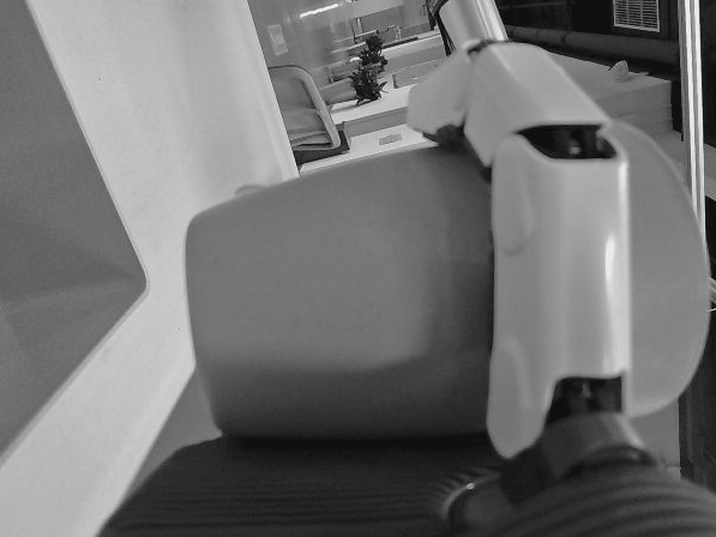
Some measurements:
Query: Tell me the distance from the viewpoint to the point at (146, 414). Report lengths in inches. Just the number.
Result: 21.9
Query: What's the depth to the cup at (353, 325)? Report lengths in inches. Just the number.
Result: 4.6
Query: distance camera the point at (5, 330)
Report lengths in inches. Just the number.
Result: 14.3
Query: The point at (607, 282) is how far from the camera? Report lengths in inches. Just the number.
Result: 3.2
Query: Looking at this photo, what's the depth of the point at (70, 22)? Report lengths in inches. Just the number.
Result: 21.2
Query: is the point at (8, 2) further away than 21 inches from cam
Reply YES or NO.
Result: NO.
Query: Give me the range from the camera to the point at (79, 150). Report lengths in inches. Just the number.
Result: 13.7
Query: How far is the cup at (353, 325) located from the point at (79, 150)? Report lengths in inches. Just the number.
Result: 11.9
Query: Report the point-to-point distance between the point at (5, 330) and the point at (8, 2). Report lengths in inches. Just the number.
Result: 7.9
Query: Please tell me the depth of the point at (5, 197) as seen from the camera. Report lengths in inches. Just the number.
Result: 14.1
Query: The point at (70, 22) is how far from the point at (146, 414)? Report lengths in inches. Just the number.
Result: 15.5
